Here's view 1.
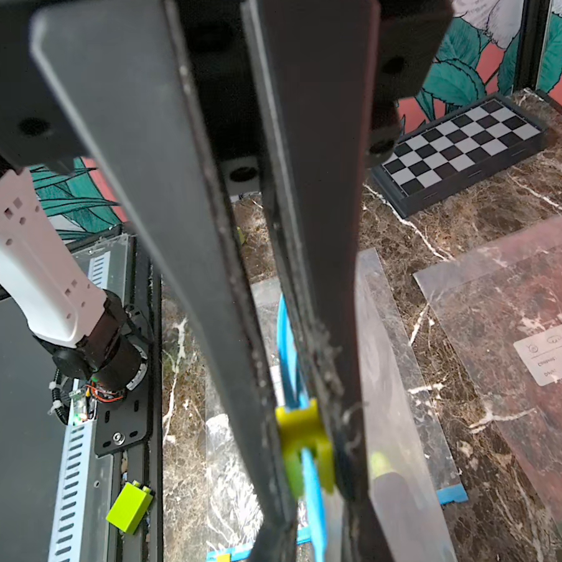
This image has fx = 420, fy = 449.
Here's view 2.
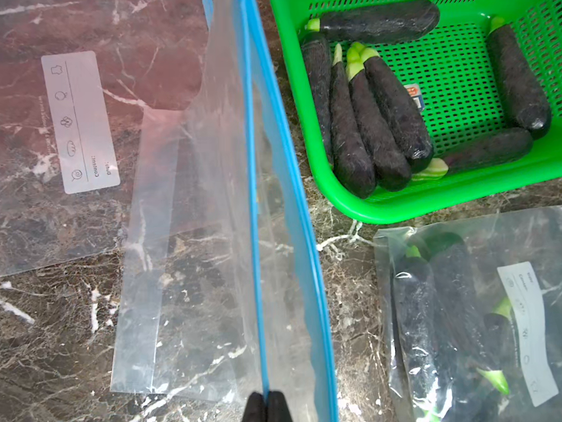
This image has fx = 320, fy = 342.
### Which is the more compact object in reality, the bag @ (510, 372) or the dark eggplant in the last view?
The dark eggplant

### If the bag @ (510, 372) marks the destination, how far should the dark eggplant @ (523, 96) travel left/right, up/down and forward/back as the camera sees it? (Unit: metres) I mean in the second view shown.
0.050 m left, 0.302 m down and 0.044 m back

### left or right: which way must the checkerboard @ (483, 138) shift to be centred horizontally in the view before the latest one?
Left

